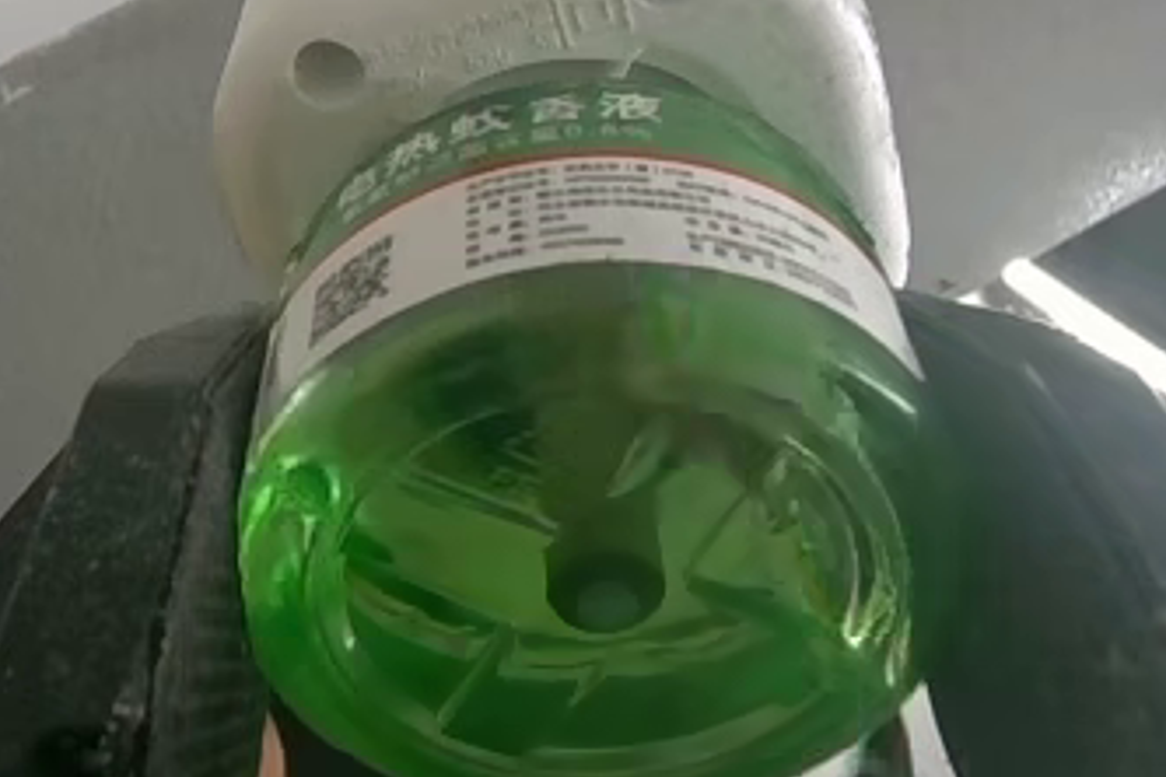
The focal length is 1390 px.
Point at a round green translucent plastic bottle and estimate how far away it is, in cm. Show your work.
Location: (593, 498)
Opposite edges: (241, 498), (921, 401)
Apparent size = sqrt((921 - 241)^2 + (498 - 401)^2) = 687 px
True size: about 3.8 cm
Depth = focal length * true size / apparent size = 1390 * 3.8 / 687 = 7.7 cm
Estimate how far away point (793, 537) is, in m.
0.077
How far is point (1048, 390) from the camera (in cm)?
7.7
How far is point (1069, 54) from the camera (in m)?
0.819
